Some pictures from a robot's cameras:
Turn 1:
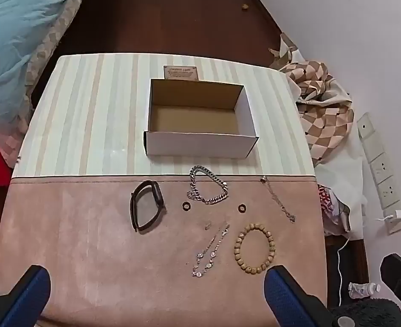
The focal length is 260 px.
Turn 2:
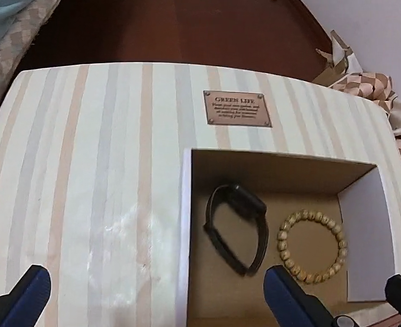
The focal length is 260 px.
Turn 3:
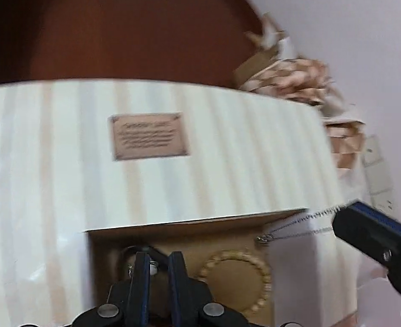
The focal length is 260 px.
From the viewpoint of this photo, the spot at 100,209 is 21.1 cm away.
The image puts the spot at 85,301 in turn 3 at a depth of 17.7 cm.
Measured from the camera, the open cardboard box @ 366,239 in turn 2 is 20.1 cm away.
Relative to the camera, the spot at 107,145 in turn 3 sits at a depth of 23.6 cm.
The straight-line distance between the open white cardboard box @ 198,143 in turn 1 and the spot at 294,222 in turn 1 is 21.4 cm.
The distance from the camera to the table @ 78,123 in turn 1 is 45.3 cm.
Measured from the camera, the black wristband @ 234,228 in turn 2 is 22.7 cm away.
